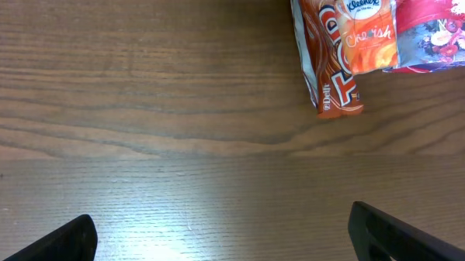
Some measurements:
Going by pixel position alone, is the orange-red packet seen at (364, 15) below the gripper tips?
no

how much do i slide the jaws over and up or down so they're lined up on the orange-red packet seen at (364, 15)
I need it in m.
0.140 m to the right and 0.079 m up

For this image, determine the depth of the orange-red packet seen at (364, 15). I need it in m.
0.234 m

